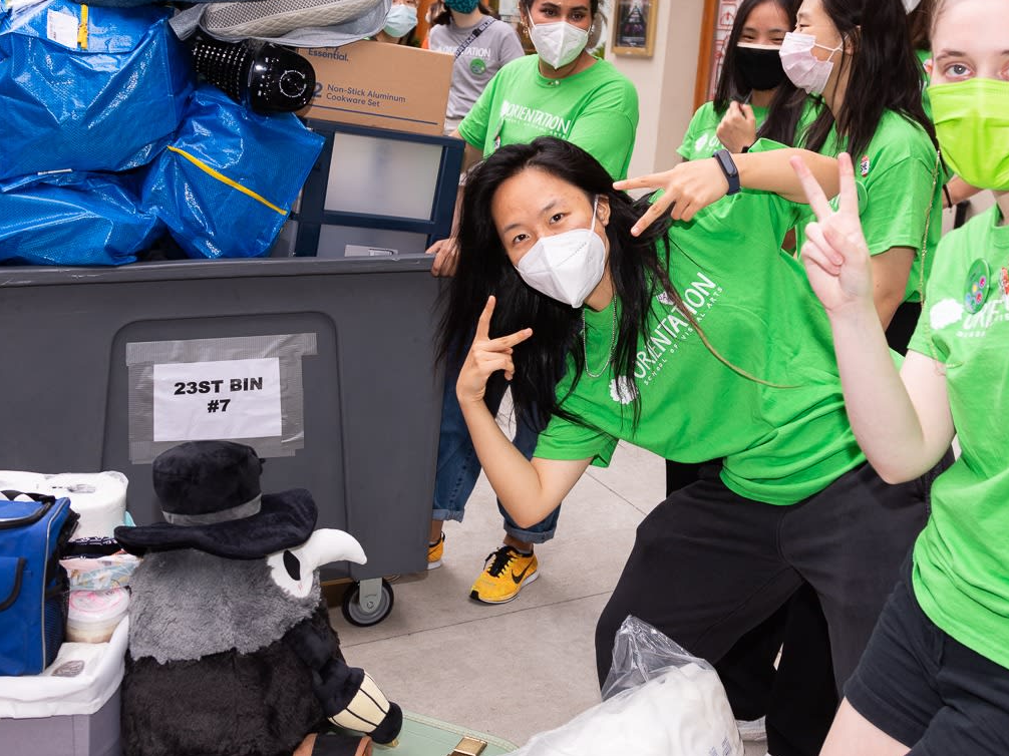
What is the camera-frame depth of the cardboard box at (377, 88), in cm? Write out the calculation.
Edges: (301, 54), (451, 75)
Actual size across the line of sight ~ 38.1 cm
Apparent size = sqrt((451 - 301)**2 + (75 - 54)**2) = 151 px
Focal length ~ 1070 px
Distance = focal length * actual size / apparent size = 1070 * 38.1 / 151 = 270.0 cm
